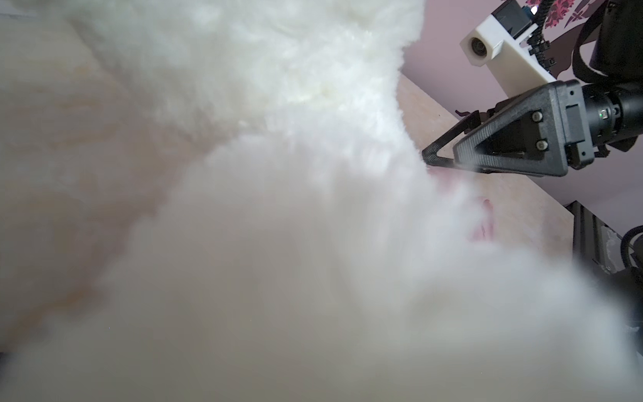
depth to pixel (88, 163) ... 0.249 m
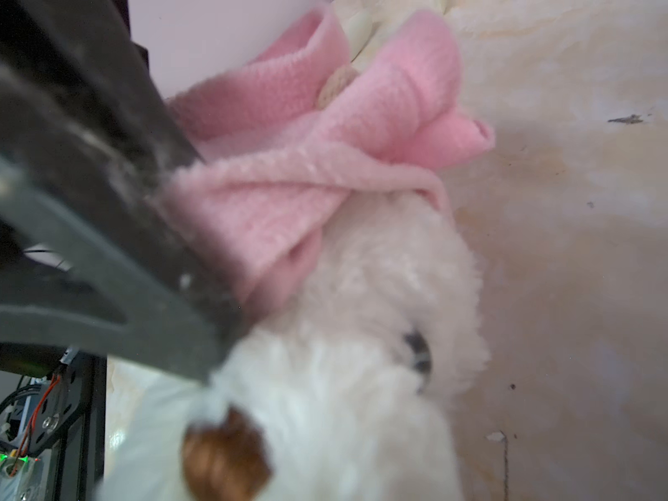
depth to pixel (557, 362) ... 0.134 m
